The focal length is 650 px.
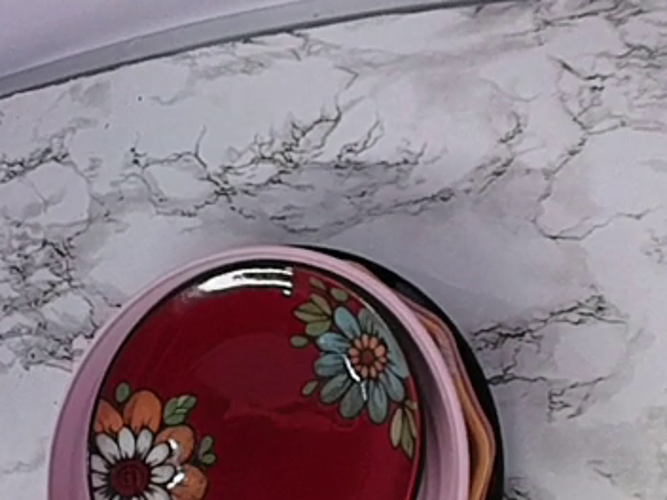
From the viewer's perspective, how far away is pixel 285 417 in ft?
0.88

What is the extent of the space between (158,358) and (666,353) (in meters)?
0.24

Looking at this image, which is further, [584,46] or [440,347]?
[584,46]

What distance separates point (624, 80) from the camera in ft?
1.04

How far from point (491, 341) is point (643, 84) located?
158 millimetres

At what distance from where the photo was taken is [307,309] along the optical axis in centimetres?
27.9

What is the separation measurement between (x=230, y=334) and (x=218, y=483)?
67 mm

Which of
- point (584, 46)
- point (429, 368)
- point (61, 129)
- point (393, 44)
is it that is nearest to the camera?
point (429, 368)

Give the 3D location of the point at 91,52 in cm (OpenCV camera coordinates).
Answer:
(-18.4, -15.5, 46.5)

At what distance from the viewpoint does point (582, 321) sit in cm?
29.1

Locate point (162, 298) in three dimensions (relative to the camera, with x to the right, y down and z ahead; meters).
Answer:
(-0.080, 0.023, 0.298)

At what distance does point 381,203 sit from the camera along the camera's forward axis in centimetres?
34.4

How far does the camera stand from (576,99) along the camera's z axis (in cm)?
32.2

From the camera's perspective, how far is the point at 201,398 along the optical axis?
283 mm

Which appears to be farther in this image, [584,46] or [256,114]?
[256,114]

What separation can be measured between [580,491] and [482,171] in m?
0.16

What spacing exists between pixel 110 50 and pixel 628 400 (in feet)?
1.36

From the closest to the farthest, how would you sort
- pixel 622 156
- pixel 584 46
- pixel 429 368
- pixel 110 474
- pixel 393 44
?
pixel 429 368 < pixel 110 474 < pixel 622 156 < pixel 584 46 < pixel 393 44

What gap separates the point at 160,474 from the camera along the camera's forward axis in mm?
276

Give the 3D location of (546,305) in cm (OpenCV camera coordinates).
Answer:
(10.2, 2.6, 29.9)

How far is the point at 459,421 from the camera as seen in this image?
225 mm

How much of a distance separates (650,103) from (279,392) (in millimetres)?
236

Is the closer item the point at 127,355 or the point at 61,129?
the point at 127,355
